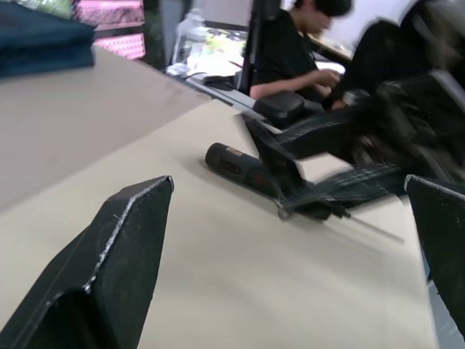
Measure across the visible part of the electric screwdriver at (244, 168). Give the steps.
True size: about 3.6 cm
Edge pixels: (238, 183), (250, 156)
Size in the image = sqrt((250 - 238)^2 + (183 - 156)^2) = 30 px
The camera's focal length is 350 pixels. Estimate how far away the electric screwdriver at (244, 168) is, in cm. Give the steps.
Distance = focal length * true size / size in the image = 350 * 3.6 / 30 = 42.0 cm
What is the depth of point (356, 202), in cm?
15.3
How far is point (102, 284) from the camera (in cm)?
6.1
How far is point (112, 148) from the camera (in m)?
0.40
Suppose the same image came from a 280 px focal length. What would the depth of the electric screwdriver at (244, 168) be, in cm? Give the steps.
Distance = focal length * true size / size in the image = 280 * 3.6 / 30 = 33.6 cm
